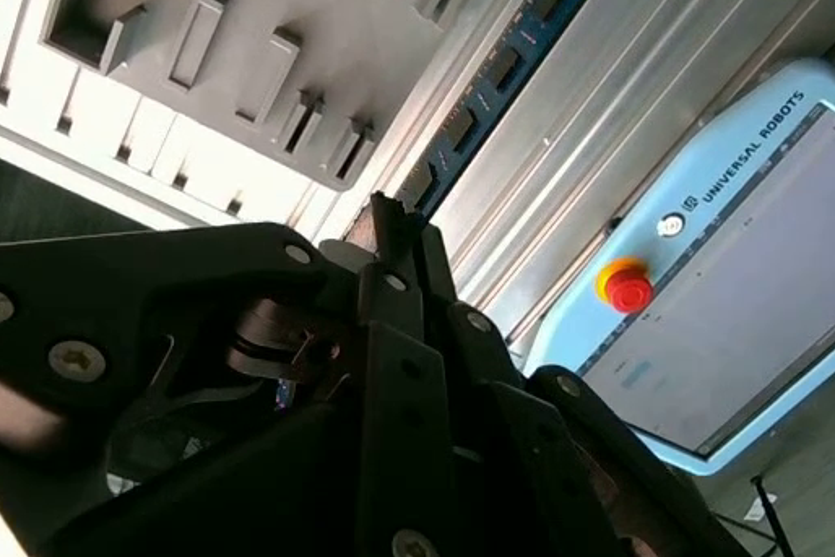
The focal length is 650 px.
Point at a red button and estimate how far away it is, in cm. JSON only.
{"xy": [631, 293], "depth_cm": 42.6}
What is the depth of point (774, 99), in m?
0.378
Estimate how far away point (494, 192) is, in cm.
44.2
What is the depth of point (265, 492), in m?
0.073
